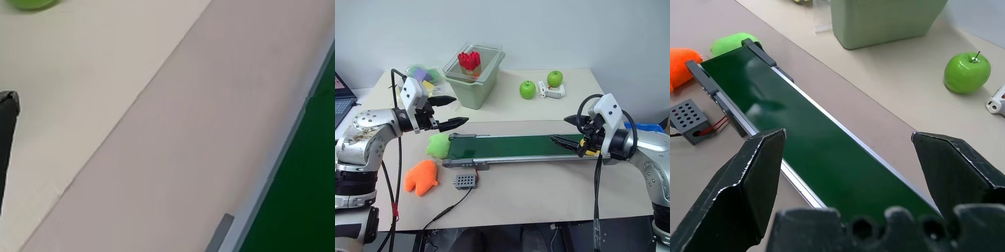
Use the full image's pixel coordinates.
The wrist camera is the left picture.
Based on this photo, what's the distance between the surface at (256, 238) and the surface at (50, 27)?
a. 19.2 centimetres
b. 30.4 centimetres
b
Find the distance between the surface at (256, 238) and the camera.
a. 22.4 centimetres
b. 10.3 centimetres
a
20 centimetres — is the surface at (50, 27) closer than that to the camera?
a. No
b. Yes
a
